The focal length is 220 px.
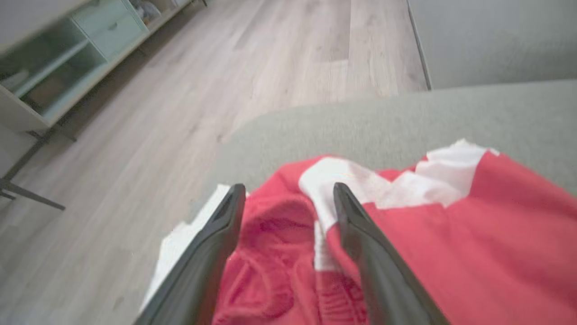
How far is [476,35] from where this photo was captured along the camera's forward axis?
38.5 cm

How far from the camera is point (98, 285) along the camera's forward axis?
64.4 centimetres

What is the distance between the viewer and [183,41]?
1.751 m

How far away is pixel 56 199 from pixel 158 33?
6.161 ft

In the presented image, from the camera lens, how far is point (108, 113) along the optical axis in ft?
4.357

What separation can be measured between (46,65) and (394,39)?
1866mm

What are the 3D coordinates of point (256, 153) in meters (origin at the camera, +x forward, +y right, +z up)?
(0.264, -0.039, 0.023)

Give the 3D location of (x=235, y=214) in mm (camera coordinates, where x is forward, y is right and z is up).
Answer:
(87, -21, -17)

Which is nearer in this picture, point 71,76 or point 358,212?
point 358,212

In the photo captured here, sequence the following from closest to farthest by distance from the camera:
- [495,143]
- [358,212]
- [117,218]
[358,212] < [495,143] < [117,218]

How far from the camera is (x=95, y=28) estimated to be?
129.1 cm

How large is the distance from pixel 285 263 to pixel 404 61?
1.024 m

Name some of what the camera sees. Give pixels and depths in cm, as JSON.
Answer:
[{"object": "wooden floor", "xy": [180, 112], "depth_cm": 110.7}]

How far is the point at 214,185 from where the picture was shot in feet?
0.808

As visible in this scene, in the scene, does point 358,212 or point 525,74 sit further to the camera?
point 525,74

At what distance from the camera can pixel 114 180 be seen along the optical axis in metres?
0.923

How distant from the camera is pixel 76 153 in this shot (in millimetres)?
1147

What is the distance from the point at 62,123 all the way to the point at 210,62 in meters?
1.114
